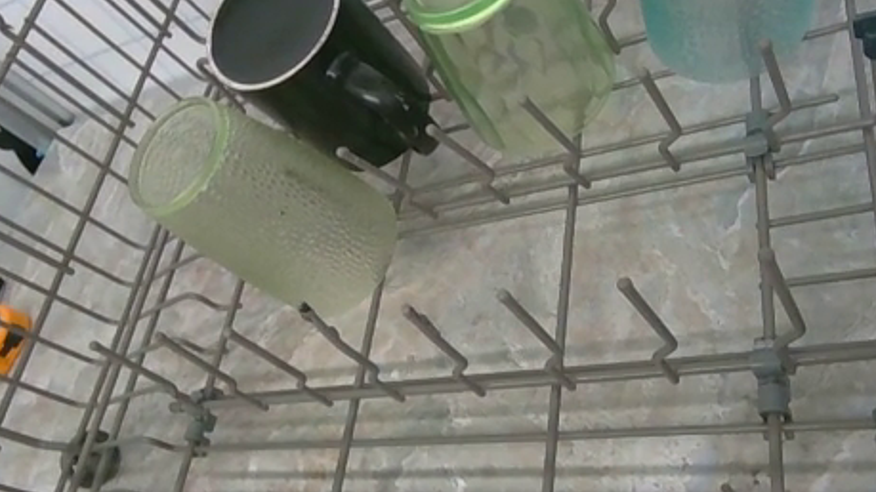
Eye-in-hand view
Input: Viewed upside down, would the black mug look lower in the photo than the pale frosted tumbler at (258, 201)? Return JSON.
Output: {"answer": "yes"}
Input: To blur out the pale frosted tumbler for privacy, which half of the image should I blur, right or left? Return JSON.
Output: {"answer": "left"}
